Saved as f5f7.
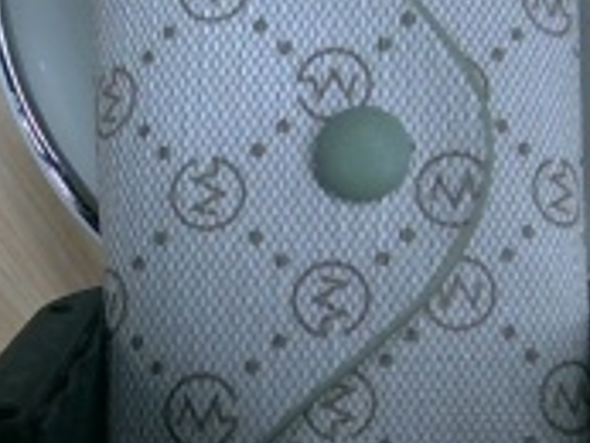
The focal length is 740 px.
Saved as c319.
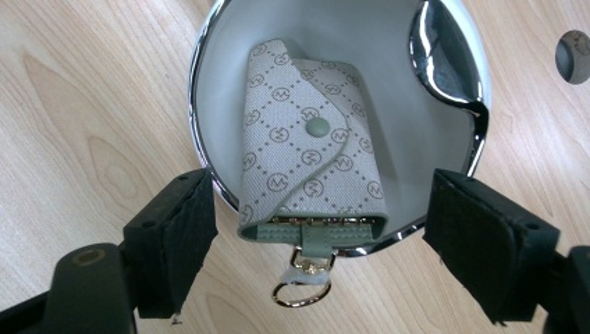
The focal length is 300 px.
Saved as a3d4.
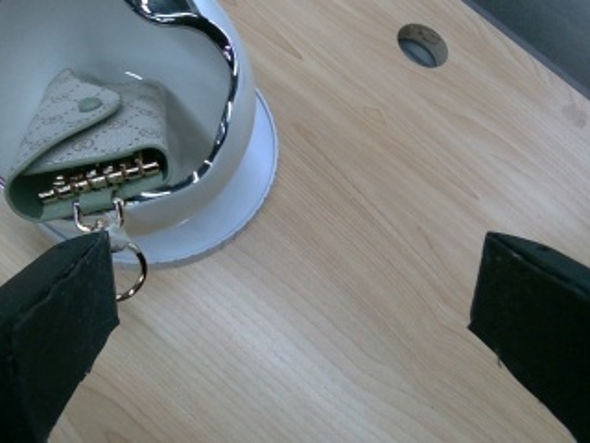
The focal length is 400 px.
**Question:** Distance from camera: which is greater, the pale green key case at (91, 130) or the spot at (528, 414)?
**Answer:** the spot at (528, 414)

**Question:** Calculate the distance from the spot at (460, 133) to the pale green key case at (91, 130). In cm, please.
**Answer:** about 28.2 cm

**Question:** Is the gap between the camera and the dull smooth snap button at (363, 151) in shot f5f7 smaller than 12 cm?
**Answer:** yep

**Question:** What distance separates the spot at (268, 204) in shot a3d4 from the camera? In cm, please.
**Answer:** about 26.7 cm

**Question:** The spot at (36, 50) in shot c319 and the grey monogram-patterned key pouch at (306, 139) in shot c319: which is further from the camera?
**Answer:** the spot at (36, 50) in shot c319

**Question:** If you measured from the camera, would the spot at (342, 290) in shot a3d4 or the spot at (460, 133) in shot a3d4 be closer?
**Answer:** the spot at (342, 290) in shot a3d4

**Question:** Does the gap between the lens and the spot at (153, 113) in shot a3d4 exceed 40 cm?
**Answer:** nope

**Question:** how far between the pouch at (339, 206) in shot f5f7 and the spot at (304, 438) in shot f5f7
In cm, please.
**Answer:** about 2.6 cm

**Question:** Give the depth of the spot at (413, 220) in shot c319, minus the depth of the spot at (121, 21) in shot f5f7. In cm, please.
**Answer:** 5.2 cm

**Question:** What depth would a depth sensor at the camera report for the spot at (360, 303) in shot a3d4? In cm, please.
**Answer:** about 26.1 cm

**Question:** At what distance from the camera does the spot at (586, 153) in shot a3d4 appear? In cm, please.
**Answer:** about 37.0 cm

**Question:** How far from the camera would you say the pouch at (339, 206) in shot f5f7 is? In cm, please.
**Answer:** about 8.2 cm

